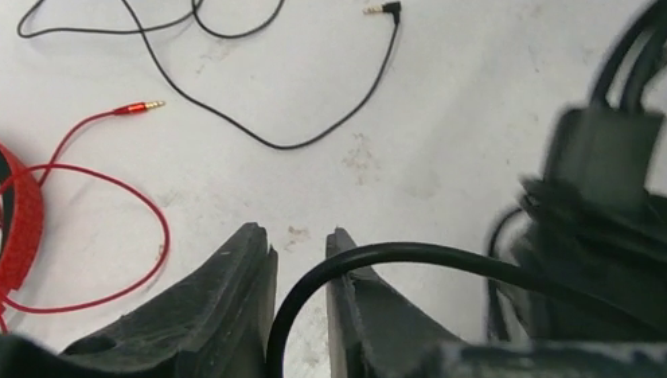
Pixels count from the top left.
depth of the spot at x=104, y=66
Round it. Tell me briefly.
About 45 centimeters.
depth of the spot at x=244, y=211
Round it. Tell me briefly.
About 40 centimeters.
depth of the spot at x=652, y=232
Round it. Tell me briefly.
About 17 centimeters.
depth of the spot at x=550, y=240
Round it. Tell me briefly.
About 18 centimeters.
